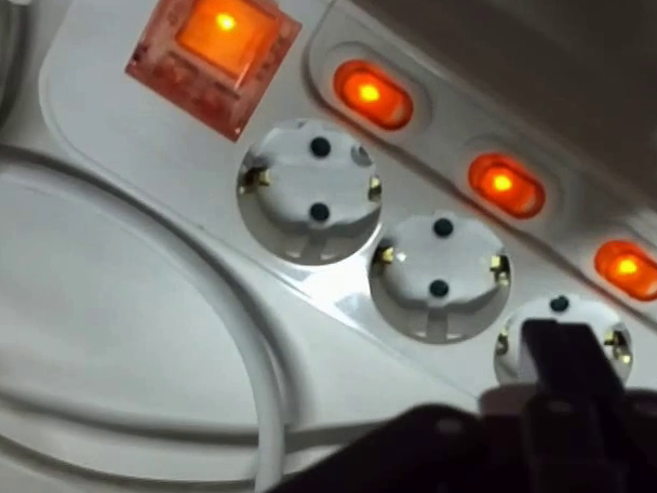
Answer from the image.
mid-row switch position in the image	[632, 270]
Distance (point [563, 350], the white power strip at pixel [99, 54])	137 mm
camera depth of point [392, 480]	105 mm
